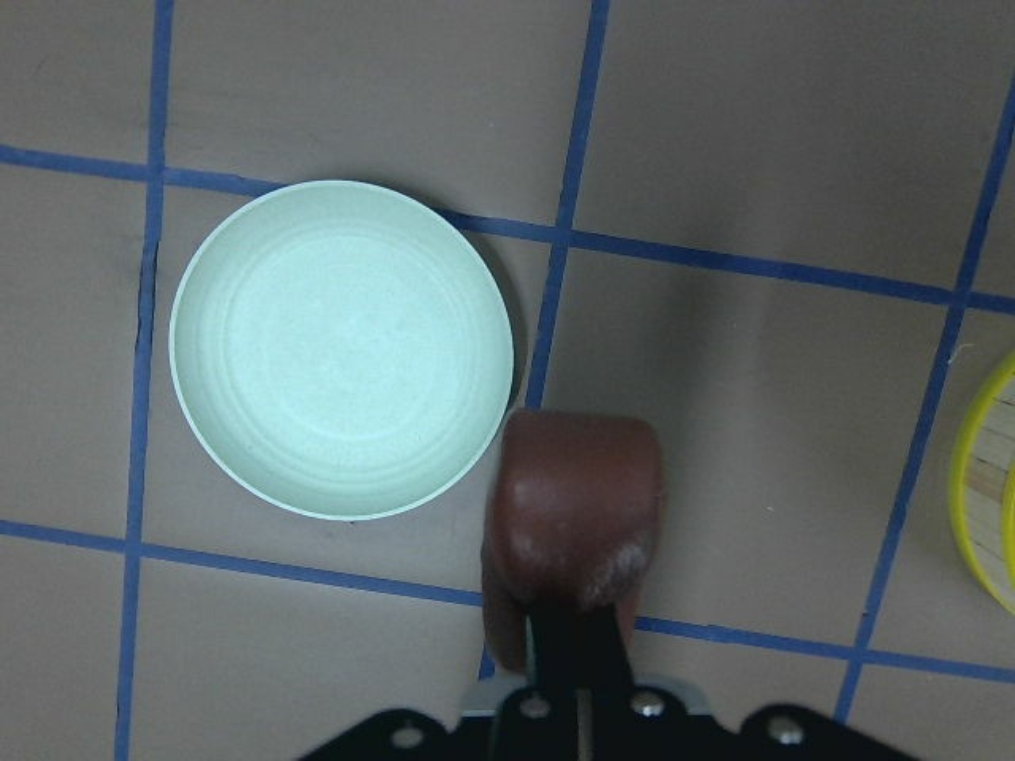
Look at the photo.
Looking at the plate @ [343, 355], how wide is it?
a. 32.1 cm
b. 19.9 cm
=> b. 19.9 cm
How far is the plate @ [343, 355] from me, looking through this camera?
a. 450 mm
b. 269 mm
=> a. 450 mm
